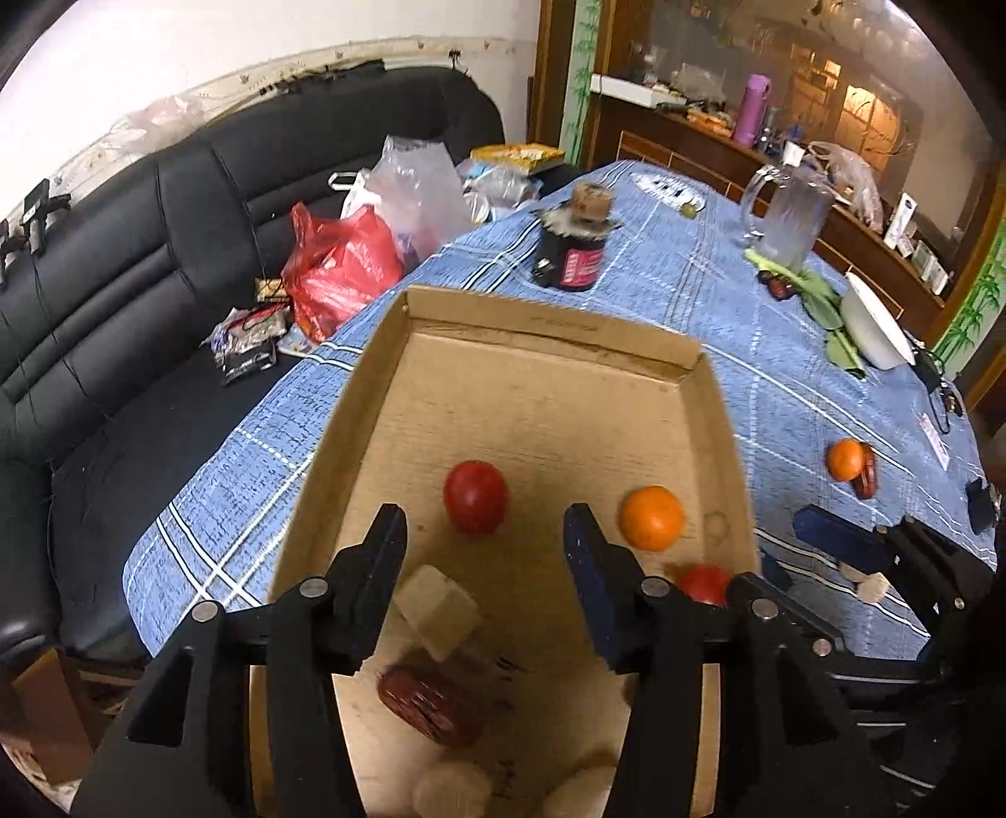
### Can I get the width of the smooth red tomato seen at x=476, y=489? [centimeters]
2.7 centimeters

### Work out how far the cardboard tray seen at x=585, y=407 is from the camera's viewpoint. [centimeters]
23.1 centimeters

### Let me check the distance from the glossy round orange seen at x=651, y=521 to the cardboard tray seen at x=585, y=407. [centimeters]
8.7 centimeters

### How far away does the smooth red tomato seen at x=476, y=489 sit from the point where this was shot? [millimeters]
157 millimeters

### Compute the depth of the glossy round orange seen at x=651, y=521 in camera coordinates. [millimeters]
165 millimeters

